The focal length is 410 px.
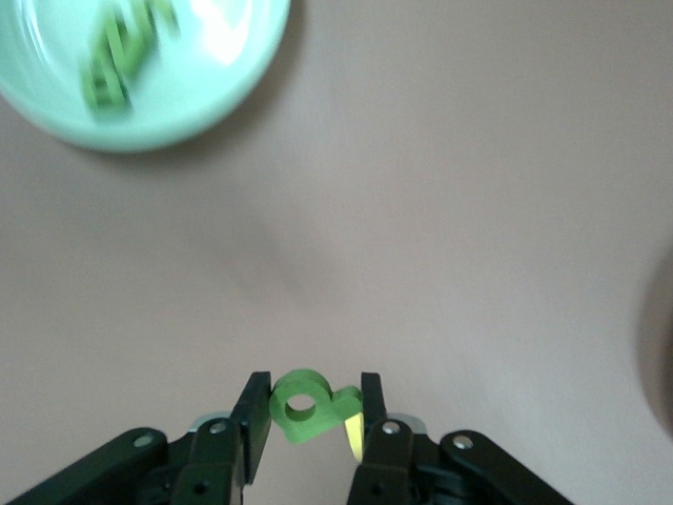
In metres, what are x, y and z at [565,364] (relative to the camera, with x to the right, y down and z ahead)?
(0.144, 0.069, 0.258)

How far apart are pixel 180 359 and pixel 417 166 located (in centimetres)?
19.8

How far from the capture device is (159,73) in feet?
0.837

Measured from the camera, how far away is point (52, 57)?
0.846 ft

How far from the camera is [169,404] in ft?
0.873

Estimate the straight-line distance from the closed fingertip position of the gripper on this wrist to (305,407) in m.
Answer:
0.064

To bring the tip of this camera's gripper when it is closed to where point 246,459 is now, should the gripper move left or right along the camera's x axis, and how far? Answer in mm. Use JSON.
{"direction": "left", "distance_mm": 18}

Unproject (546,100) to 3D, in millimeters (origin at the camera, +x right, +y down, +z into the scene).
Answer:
(130, -99, 255)

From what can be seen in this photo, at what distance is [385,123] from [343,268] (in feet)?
0.314

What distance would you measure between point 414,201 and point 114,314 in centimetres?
20.9

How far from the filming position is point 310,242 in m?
0.261

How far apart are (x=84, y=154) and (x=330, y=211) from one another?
6.52 inches

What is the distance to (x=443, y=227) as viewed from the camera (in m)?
0.258

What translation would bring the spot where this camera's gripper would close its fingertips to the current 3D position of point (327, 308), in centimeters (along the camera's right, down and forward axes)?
(0.2, -2.9, 9.7)

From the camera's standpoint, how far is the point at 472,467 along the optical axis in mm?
99

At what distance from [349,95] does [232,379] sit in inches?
7.77

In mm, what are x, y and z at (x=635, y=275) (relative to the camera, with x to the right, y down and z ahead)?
(187, 11, 255)

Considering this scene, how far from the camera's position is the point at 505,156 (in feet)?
0.841

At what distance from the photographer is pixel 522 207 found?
0.842 ft

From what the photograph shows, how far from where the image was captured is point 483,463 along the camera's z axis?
0.100 meters

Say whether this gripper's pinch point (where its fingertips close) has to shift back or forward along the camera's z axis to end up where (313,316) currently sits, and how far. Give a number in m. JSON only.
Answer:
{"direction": "forward", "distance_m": 0.098}

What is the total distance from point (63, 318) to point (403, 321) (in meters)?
0.223
